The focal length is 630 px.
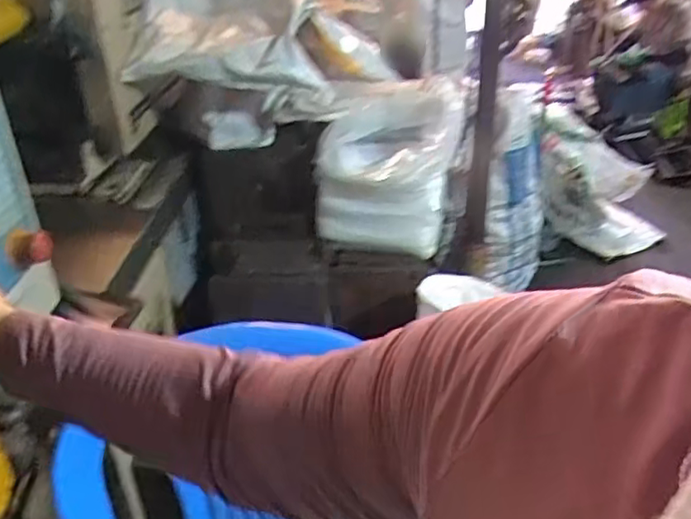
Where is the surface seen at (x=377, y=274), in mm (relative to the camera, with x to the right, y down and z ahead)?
(79, 37, 1522)

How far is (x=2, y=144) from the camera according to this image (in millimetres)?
765

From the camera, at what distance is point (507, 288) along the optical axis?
7.691 ft

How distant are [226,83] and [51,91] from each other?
357 mm

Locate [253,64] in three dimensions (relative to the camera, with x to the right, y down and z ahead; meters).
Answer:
(-0.200, -0.430, 1.398)

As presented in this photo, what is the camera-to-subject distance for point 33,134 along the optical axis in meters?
1.30

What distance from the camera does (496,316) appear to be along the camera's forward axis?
24.2cm

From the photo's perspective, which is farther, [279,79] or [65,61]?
[279,79]

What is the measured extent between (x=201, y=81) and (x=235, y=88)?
0.08 metres

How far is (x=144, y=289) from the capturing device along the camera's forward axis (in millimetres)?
1432

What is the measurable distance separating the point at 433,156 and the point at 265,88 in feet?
1.42

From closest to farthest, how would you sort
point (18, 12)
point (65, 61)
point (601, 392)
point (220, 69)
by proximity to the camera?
point (601, 392)
point (18, 12)
point (65, 61)
point (220, 69)

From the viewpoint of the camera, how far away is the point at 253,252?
161.4cm

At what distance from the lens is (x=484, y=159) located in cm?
216.2

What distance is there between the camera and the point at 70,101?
1.26 metres

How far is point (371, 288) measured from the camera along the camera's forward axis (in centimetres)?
149.7

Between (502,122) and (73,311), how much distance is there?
1470mm

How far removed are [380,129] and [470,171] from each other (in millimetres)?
633

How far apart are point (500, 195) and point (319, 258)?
83.6cm

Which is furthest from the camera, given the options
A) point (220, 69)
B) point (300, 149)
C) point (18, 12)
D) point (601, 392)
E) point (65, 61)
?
point (300, 149)

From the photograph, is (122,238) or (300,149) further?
(300,149)

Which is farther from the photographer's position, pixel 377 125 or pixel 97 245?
pixel 377 125

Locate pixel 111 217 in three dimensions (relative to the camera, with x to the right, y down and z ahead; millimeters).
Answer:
(-481, -86, 1331)
